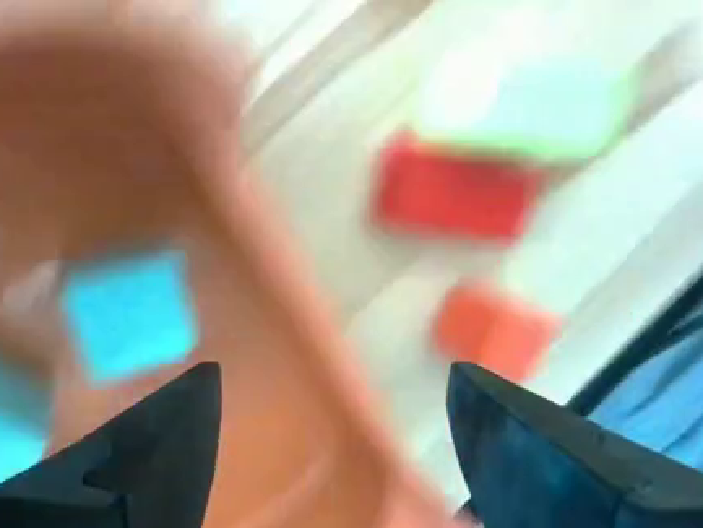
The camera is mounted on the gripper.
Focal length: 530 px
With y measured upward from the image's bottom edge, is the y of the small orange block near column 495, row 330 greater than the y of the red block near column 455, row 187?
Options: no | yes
no
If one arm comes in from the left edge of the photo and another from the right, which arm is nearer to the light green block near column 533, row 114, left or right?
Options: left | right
right
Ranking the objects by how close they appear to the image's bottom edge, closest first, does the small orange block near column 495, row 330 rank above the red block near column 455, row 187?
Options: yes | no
yes
